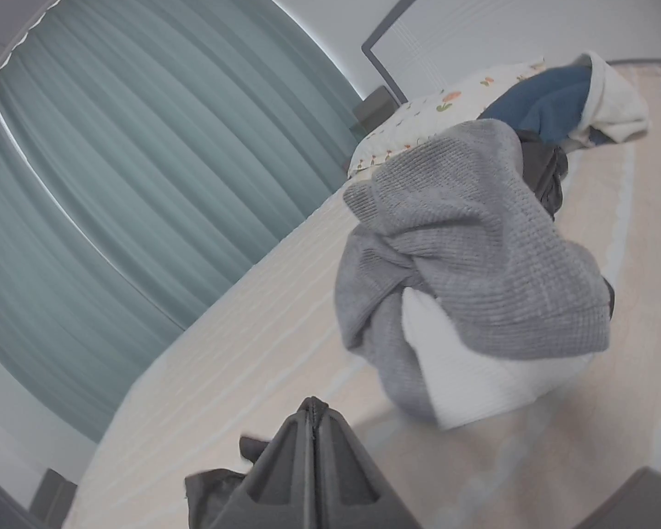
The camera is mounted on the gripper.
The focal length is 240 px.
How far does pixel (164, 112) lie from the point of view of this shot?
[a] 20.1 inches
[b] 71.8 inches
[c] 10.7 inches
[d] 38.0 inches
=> d
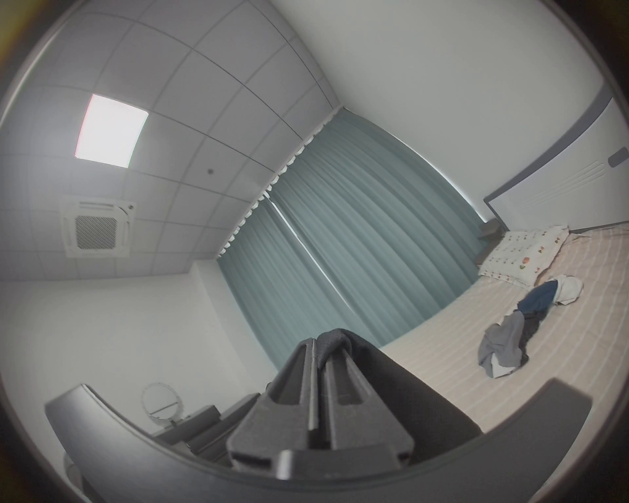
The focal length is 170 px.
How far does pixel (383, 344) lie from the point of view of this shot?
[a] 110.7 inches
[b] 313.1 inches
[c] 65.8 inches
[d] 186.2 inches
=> c
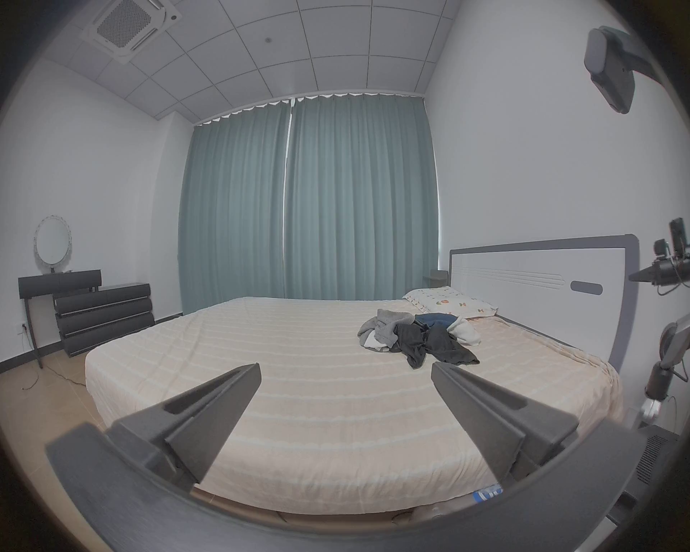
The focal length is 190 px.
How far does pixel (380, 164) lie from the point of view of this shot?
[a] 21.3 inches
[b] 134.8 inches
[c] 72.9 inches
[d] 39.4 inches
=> c
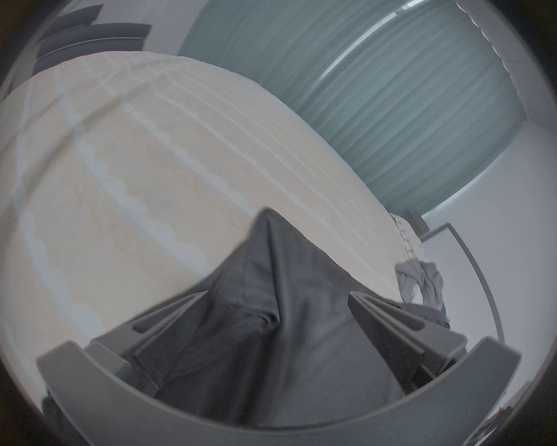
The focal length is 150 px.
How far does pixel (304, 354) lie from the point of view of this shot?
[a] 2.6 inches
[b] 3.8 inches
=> b
